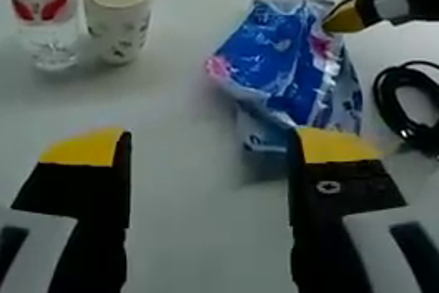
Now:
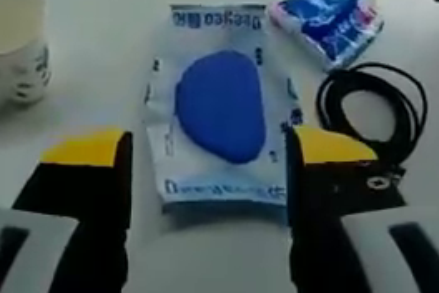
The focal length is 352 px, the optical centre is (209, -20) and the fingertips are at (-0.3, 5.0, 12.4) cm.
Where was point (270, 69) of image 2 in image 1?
[335, 55]
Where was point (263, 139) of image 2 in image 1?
[329, 113]
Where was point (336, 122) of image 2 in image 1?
[391, 107]
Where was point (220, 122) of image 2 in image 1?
[293, 94]
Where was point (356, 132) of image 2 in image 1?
[407, 117]
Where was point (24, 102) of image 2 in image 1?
[116, 62]
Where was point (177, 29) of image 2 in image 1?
[256, 14]
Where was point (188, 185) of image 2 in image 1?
[270, 140]
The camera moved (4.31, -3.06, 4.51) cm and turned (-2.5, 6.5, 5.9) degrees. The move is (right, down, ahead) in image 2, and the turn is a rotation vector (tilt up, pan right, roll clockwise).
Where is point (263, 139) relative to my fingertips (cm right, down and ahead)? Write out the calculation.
Same point in image 1: (329, 113)
Lens distortion: noticeable, but triangulation still works here
Without the rotation = (329, 113) rotated by (2.5, -6.5, -5.9) degrees = (296, 81)
Parallax in y = 81 - 139 = -58 px
Pixels from centre = 81 - (-20) = 101 px
Depth = (focal length × move down - pixels from centre × move ahead) / parallax = (352 × (-3.06) - 101 × 4.51) / (-58) = (-1077.12 - 455.51) / (-58) = -1532.63 / (-58) = 26.4 cm
Right of the camera ≈ 4.4 cm
Down from the camera ≈ 13.0 cm
From the fingertips = (right, down, depth) - fingertips = (4.4, 13.0, 26.4) - (-0.3, 5.0, 12.4) = (4.7, 8.0, 14.0) cm
Would the fingertips close on that exact spot? no
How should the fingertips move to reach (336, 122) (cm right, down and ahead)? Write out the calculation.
Same point in image 1: (391, 107)
Lens distortion: noticeable, but triangulation still works here
Without the rotation = (391, 107) rotated by (2.5, -6.5, -5.9) degrees = (351, 68)
Parallax in y = 68 - 122 = -54 px
Pixels from centre = 68 - (-20) = 88 px
Depth = (focal length × move down - pixels from centre × move ahead) / parallax = (352 × (-3.06) - 88 × 4.51) / (-54) = (-1077.12 - 396.88) / (-54) = -1474 / (-54) = 27.3 cm
Right of the camera ≈ 11.0 cm
Down from the camera ≈ 12.4 cm
From the fingertips = (right, down, depth) - fingertips = (11.0, 12.4, 27.3) - (-0.3, 5.0, 12.4) = (11.3, 7.4, 14.9) cm
Would the fingertips close on that exact spot? no
